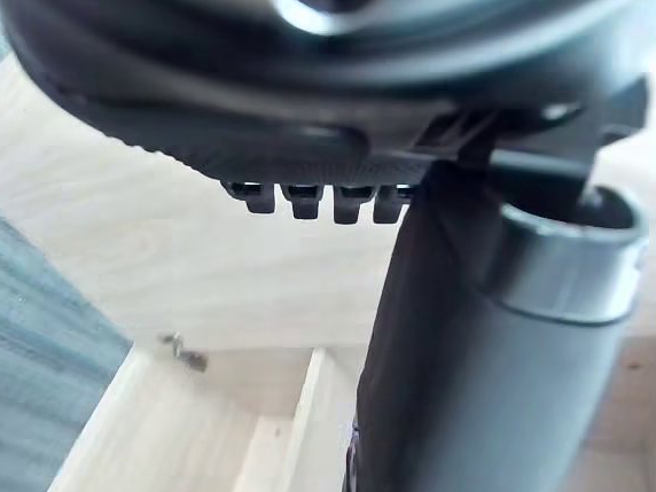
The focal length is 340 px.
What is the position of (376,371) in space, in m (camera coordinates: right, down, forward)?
(0.009, 0.023, 0.063)

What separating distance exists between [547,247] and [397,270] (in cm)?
2.7

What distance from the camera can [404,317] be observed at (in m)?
0.056

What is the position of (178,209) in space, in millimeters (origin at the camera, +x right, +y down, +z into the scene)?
(-164, -40, 375)

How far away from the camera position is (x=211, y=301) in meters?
0.464

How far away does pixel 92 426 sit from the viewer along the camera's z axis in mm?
585

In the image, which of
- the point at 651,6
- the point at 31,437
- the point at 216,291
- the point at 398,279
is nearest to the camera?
the point at 651,6

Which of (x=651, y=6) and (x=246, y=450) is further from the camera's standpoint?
(x=246, y=450)

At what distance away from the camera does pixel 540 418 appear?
4.5cm

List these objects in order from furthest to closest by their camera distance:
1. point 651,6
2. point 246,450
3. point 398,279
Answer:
1. point 246,450
2. point 398,279
3. point 651,6

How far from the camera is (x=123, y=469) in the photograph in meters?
0.584

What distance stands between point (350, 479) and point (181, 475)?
775 millimetres

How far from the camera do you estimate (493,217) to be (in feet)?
0.145

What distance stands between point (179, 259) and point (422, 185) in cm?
42.7

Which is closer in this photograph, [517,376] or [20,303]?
[517,376]

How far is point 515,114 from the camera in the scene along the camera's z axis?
47 mm

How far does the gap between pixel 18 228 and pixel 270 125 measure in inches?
26.42

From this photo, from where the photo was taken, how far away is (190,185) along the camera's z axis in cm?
34.7

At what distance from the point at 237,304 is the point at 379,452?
41.1cm

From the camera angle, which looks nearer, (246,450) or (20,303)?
(20,303)

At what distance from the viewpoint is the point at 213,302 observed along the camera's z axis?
0.465 meters

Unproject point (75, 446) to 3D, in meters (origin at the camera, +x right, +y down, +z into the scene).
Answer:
(-0.429, 0.340, 0.568)

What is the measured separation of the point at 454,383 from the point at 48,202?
22.31 inches
